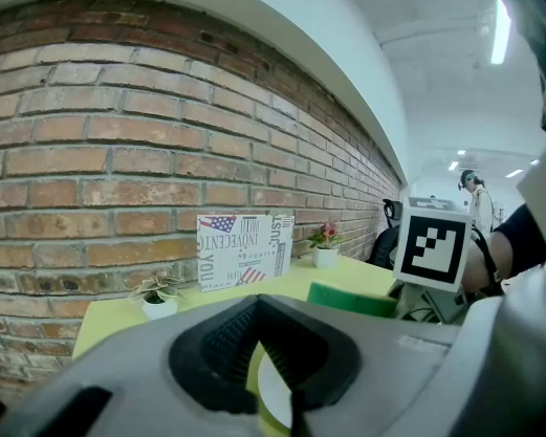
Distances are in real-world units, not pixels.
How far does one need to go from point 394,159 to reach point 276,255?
5.137 feet

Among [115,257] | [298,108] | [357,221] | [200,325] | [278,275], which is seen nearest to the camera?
[200,325]

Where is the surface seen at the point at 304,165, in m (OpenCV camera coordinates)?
(0.111, -0.185, 0.536)

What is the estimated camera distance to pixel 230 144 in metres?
0.34

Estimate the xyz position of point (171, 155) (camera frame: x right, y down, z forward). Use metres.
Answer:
(-0.198, -0.126, 0.262)

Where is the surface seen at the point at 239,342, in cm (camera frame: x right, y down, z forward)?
(-1.8, 7.4, 7.8)

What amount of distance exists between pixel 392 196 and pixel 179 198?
7.806ft

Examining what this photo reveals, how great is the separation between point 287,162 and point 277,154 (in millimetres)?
49

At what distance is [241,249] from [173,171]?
0.22m

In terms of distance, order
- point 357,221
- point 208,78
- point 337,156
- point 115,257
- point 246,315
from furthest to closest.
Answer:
point 357,221 → point 337,156 → point 208,78 → point 115,257 → point 246,315

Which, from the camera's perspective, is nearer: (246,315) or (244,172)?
(246,315)

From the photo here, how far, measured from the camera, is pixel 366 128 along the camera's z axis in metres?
0.82

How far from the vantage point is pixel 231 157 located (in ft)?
1.15

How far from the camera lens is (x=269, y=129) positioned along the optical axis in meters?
0.42

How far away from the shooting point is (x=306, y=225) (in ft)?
1.92

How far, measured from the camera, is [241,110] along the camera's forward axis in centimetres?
34.9

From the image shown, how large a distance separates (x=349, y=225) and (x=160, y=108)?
959 millimetres

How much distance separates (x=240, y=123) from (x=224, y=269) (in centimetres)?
35.7

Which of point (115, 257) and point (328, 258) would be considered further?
point (328, 258)

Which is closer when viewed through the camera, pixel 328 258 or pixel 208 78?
pixel 208 78

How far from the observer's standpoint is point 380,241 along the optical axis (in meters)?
0.80

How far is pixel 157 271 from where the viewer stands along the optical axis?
26.9 centimetres

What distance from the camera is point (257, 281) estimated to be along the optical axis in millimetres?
393
